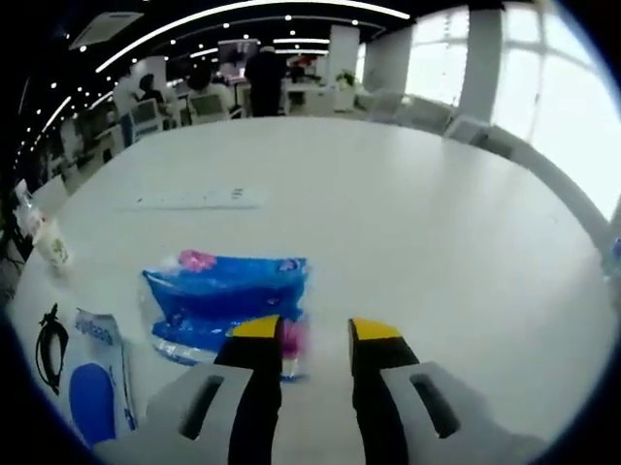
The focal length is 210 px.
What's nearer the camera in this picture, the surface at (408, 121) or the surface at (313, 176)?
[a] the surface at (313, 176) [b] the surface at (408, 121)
a

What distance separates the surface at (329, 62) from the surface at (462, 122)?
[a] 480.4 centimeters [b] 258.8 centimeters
a

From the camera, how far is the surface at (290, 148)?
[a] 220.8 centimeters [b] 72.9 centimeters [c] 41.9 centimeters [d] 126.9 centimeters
c

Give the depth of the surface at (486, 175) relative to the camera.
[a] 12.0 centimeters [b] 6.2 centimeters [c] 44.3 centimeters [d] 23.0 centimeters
c

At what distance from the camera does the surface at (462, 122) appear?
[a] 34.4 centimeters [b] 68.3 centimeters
b

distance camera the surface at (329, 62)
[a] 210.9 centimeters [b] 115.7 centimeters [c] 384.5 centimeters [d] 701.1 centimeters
c

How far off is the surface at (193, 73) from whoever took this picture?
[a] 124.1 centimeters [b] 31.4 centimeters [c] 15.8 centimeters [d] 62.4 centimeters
a

